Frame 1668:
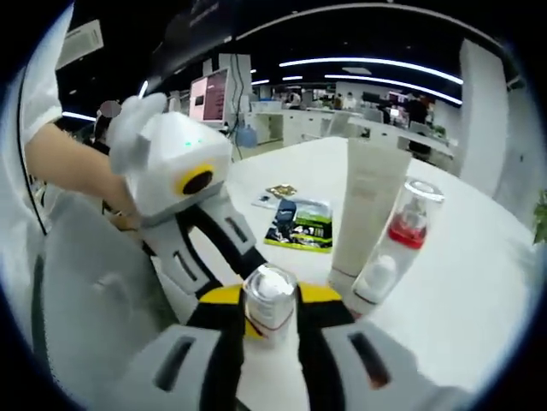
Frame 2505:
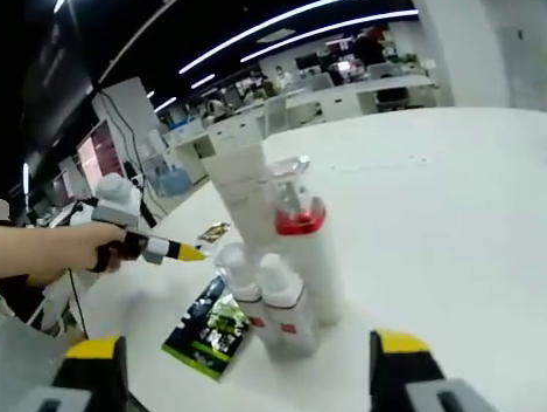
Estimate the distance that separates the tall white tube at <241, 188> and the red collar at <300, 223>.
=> 0.060 m
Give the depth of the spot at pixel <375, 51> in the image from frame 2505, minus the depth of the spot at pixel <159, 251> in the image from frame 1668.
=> 3.015 m
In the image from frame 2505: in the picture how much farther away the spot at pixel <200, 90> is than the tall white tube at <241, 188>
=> 5.013 m
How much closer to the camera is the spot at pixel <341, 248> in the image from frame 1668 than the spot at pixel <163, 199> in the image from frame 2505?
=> 3.435 m
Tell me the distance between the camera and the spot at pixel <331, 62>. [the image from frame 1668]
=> 3.839 m
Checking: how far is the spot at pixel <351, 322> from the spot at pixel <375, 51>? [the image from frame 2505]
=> 4.240 m
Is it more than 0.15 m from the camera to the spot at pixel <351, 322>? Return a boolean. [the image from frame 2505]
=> true
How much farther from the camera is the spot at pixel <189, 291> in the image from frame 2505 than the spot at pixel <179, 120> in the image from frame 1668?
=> 0.265 m
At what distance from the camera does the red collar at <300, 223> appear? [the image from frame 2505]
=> 0.181 m
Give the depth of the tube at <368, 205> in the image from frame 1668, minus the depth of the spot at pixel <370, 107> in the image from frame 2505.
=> -2.308 m
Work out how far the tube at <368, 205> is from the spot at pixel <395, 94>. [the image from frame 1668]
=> 5.092 m
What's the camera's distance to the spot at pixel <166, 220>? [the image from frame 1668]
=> 0.120 m
